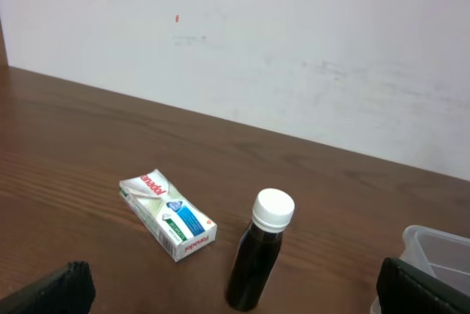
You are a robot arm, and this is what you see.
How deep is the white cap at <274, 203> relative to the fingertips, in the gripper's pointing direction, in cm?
About 11.7 cm.
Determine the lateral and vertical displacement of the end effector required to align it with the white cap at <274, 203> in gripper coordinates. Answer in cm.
The alignment correction needed for the white cap at <274, 203> in gripper coordinates is 3.5 cm to the right and 4.9 cm down.
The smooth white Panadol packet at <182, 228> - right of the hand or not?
no
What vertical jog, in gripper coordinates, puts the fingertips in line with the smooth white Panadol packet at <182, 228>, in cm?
In the gripper's frame, the vertical correction needed to align with the smooth white Panadol packet at <182, 228> is 11.0 cm down.
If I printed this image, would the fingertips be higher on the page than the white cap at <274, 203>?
No.
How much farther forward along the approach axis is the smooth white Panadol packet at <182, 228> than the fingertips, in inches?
Close to 6.6 in.
